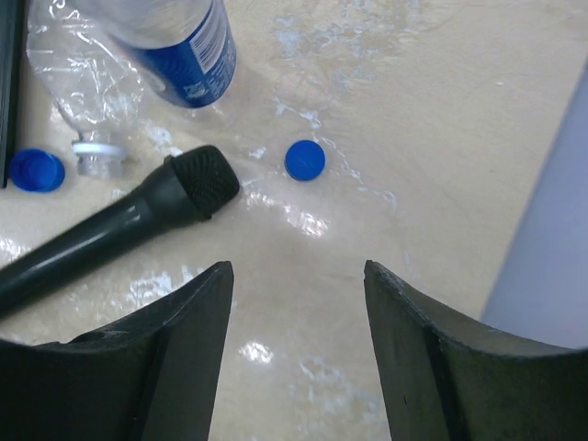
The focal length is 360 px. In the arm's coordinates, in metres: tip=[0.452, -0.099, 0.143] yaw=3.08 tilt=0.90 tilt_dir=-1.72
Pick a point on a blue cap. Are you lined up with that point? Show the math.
Blue cap: pixel (35, 170)
Spot straight below the gripper: (280, 253)
Error right in the image ≈ -0.172 m
Error up in the image ≈ 0.059 m
Image right, in the arm's axes = (cos(yaw), sin(yaw)) = (cos(3.08), sin(3.08)) = (-0.998, 0.062)
Image up, in the arm's axes = (-sin(yaw), cos(yaw)) = (-0.062, -0.998)
Move = error right · image right + error up · image up = -0.172 · (-0.998, 0.062) + 0.059 · (-0.062, -0.998) = (0.168, -0.070) m
Goal = tip + move = (0.452, -0.099) + (0.168, -0.070) = (0.620, -0.169) m
Distance to move = √(0.168² + (-0.070)²) = 0.182 m
Lined up (within 0.02 m)? 0.182 ≥ 0.02, so no
